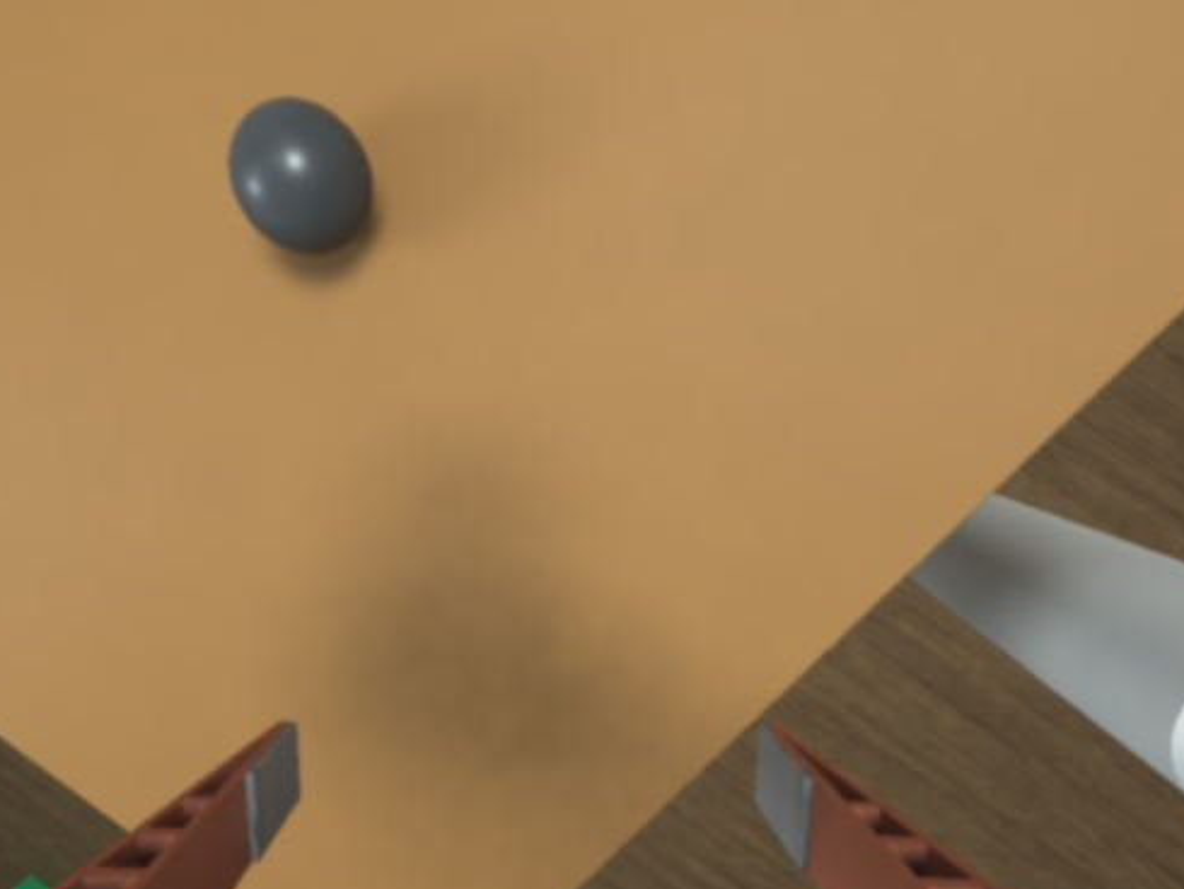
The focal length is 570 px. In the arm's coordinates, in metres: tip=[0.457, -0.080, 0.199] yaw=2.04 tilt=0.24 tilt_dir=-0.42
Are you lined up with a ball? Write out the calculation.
Ball: pixel (300, 177)
Going straight down, the gripper lands at: (590, 532)
Offset right in the picture ≈ -0.108 m
Offset up in the picture ≈ 0.148 m
Picture right, in the arm's axes = (cos(yaw), sin(yaw)) = (cos(2.04), sin(2.04)) = (-0.452, 0.892)
Picture up, in the arm's axes = (-sin(yaw), cos(yaw)) = (-0.892, -0.452)
Move = offset right × picture right + offset up × picture up = -0.108 × (-0.452, 0.892) + 0.148 × (-0.892, -0.452) = (-0.083, -0.163) m
Target = tip + move = (0.457, -0.080) + (-0.083, -0.163) = (0.374, -0.243) m
Length of the move = √((-0.083)² + (-0.163)²) = 0.183 m
Lined up (within 0.02 m)? 0.183 ≥ 0.02, so no
